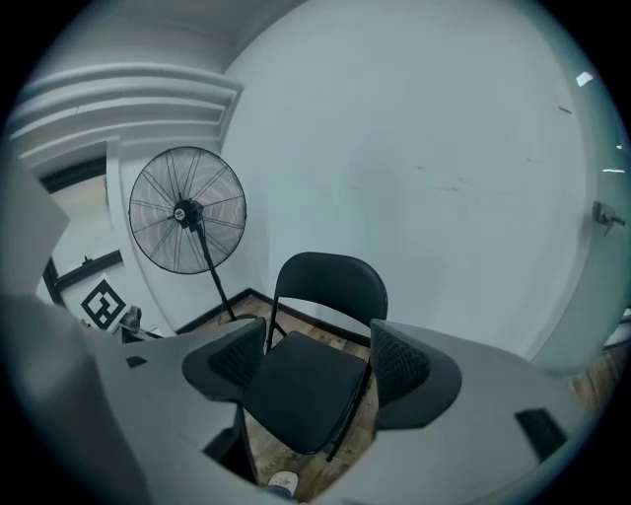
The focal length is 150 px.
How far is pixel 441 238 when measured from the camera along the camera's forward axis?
1.613 ft

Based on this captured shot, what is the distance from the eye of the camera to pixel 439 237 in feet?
1.624

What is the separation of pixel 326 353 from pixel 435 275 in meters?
0.566

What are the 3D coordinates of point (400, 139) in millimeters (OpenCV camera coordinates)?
(328, -430, 455)

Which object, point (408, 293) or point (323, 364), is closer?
point (323, 364)

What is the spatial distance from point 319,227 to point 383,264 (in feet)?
1.244

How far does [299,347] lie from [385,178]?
31.55 inches

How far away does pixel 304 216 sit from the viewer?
841mm

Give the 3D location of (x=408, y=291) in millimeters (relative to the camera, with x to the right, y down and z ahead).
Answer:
(443, 198, 636)

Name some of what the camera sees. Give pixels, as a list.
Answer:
- small metal fitting [604, 215]

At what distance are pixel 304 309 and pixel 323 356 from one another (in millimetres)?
644

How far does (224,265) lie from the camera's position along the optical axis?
1332mm

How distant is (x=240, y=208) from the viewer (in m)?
0.808

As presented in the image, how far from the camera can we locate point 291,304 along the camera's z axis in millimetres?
1237

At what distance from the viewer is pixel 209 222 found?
0.801 m

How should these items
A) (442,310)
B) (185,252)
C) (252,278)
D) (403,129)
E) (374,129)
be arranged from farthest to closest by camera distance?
(252,278) → (185,252) → (442,310) → (374,129) → (403,129)

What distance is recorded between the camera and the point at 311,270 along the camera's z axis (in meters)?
0.532

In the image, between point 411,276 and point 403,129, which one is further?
point 411,276
